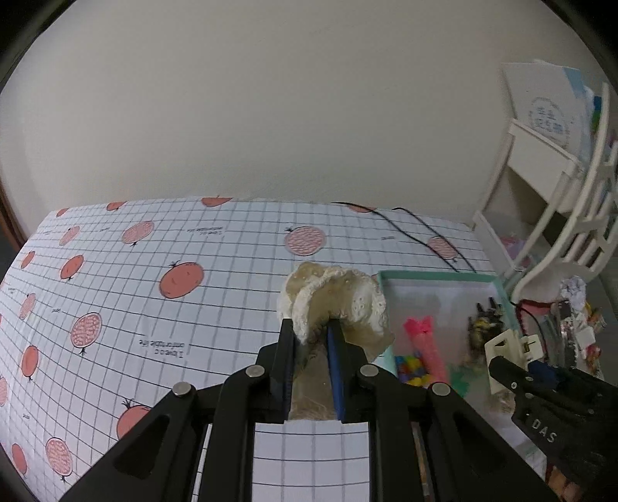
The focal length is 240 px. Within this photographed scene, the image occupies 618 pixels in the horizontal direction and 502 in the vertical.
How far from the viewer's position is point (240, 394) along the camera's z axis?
0.06 metres

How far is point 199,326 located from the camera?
10.43 inches

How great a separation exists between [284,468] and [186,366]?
0.15 metres

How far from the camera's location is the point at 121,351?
0.725 feet

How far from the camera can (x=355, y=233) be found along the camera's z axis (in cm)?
40.7

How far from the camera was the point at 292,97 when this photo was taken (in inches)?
14.39

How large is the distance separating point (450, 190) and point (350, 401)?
59.1 centimetres

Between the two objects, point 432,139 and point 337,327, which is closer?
point 337,327

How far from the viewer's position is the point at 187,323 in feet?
0.87

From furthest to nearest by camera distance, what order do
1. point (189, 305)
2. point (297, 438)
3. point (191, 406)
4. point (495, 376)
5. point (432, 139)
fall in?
point (432, 139) > point (189, 305) > point (297, 438) > point (495, 376) > point (191, 406)

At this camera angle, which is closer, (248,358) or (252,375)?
(252,375)

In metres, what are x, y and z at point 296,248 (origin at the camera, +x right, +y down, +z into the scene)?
(-0.021, -0.027, 0.370)

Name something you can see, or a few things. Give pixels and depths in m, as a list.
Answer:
- teal-rimmed box (425, 275): 0.317 m
- tablecloth (154, 309): 0.272 m

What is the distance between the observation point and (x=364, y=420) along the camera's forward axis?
6.4cm

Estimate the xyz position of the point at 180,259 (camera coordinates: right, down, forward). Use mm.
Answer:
(-201, -10, 334)

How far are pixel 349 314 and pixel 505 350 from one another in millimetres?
161

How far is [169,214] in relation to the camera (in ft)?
1.35

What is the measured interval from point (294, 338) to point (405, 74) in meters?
0.49
